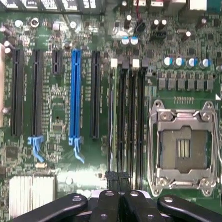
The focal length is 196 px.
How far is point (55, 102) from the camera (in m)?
0.210
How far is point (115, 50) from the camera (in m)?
0.213
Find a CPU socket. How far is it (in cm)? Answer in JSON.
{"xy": [184, 144], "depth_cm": 21.0}
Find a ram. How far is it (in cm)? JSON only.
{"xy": [111, 114], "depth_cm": 21.0}
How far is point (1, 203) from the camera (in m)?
0.206
